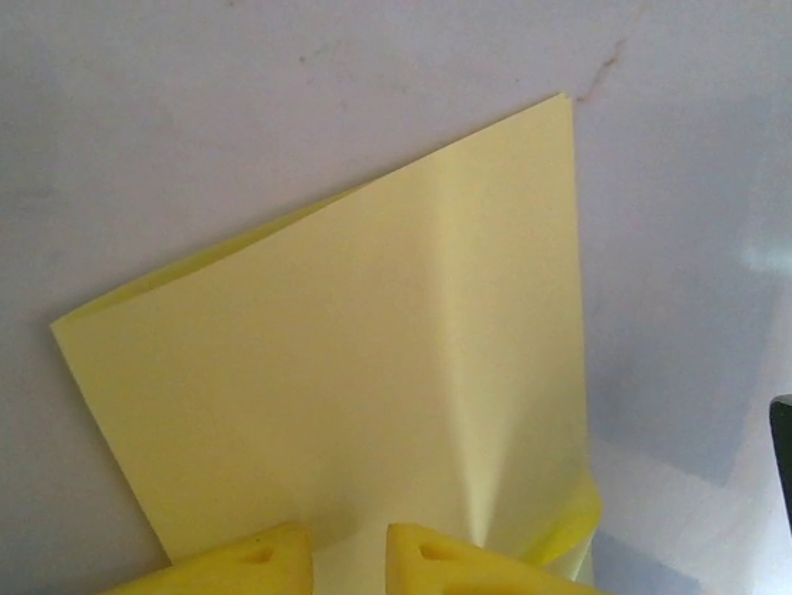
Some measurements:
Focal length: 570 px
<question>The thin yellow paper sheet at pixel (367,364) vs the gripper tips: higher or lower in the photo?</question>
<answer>higher</answer>
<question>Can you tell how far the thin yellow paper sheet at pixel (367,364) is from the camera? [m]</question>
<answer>0.093 meters</answer>
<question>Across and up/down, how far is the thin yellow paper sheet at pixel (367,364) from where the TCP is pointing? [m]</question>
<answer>right by 0.004 meters, up by 0.028 meters</answer>
